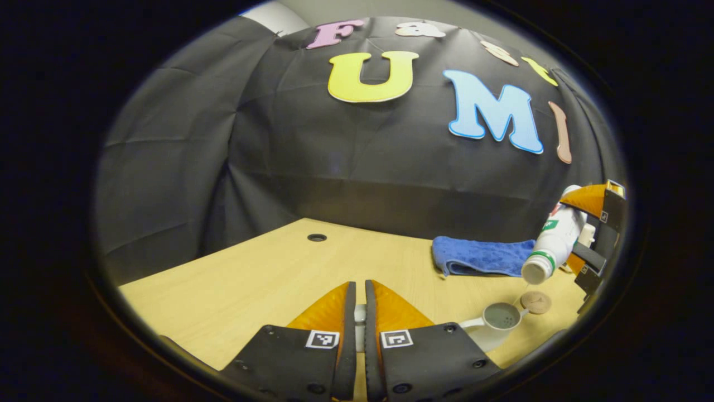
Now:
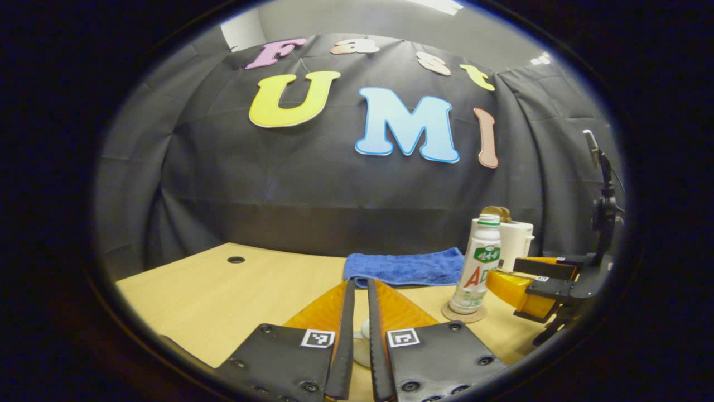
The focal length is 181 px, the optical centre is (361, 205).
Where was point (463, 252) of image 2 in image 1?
[535, 245]
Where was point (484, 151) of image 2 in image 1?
[561, 145]
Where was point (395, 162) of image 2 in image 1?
[486, 146]
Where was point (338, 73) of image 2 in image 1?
[415, 54]
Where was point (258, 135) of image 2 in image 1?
[342, 110]
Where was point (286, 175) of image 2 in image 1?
[377, 151]
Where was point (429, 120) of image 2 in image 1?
[514, 108]
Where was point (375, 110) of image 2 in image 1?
[463, 92]
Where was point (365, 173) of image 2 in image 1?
[459, 155]
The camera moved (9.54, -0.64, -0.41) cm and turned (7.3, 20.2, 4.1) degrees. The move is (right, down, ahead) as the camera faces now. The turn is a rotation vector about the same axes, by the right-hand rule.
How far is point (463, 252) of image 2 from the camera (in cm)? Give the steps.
Same point in image 1: (535, 245)
Lens distortion: too large to triangulate
Estimated depth ≈ 65.3 cm
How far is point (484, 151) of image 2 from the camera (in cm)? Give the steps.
Same point in image 1: (561, 145)
Lens distortion: too large to triangulate
Estimated depth ≈ 61.8 cm
